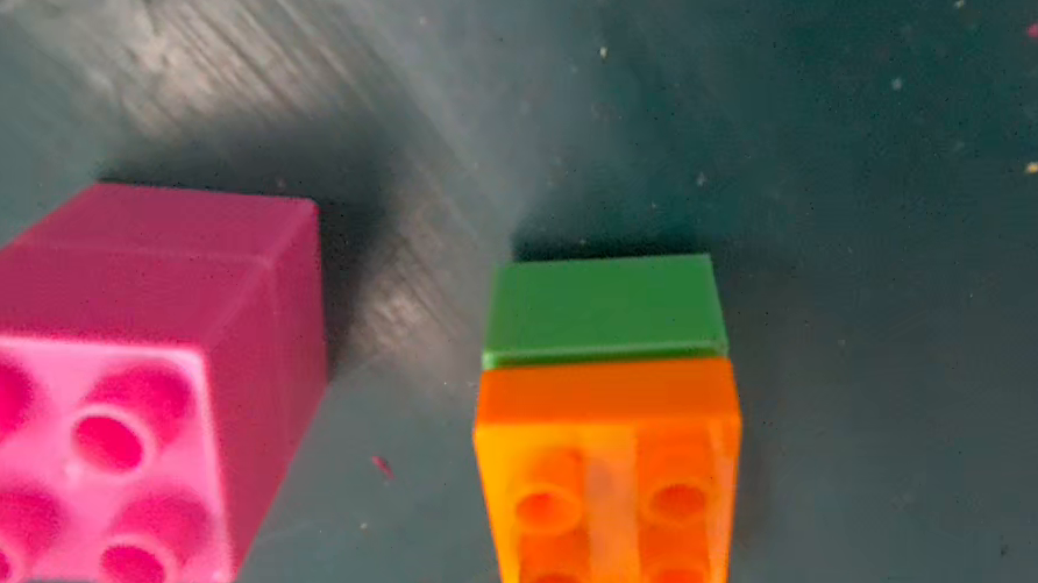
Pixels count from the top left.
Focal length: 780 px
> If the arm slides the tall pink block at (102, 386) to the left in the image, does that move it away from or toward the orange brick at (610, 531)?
Away from
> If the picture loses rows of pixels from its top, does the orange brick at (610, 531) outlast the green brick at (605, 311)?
Yes
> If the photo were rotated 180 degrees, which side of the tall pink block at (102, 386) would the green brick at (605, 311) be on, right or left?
Left
